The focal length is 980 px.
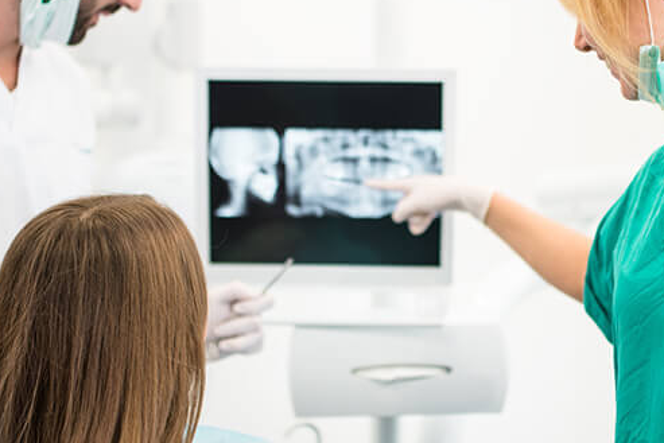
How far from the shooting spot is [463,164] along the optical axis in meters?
2.66

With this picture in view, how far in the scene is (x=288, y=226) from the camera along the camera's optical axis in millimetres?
1814

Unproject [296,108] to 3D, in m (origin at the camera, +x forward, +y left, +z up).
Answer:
(1.79, 0.06, 0.21)

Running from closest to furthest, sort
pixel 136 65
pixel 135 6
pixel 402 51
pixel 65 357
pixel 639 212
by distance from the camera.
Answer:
pixel 65 357 → pixel 639 212 → pixel 135 6 → pixel 402 51 → pixel 136 65

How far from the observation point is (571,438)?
273cm

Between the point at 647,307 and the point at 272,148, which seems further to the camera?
the point at 272,148

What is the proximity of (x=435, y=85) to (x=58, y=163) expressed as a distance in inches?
25.6

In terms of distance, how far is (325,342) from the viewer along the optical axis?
5.80ft

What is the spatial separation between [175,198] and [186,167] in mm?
69

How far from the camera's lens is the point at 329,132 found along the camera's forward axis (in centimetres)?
179

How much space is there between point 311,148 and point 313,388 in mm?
430

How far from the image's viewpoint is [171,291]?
3.31 ft

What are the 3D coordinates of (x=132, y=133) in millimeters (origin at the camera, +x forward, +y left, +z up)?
(2472, 488, 218)

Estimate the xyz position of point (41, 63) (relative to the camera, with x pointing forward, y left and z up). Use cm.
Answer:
(162, 46, 25)

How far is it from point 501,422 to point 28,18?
1778 millimetres

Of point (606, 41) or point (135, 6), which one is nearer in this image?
point (606, 41)

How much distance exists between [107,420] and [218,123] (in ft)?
2.99

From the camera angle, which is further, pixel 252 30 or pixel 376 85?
pixel 252 30

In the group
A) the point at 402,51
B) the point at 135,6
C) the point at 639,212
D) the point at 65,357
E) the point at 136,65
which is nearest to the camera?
the point at 65,357

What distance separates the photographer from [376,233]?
70.3 inches

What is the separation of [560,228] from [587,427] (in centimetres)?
145

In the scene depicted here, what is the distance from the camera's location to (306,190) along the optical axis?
1802mm

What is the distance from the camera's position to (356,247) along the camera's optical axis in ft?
5.89
